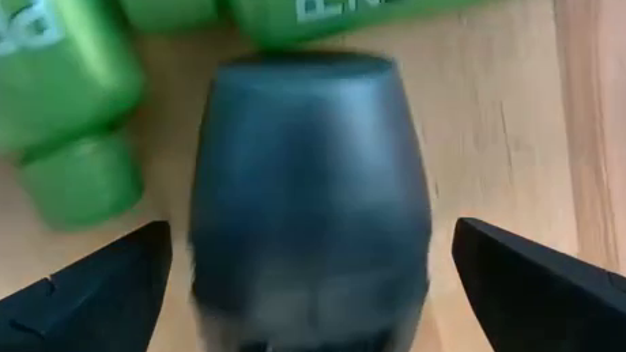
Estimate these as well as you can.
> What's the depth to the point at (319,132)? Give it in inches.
2.9 inches.
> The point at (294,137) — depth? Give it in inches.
2.9 inches.
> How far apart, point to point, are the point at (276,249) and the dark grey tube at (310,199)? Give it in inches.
0.4 inches.
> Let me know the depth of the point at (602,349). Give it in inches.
2.7 inches.
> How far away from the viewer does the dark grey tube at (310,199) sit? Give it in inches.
3.0 inches.
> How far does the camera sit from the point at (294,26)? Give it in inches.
3.3 inches.
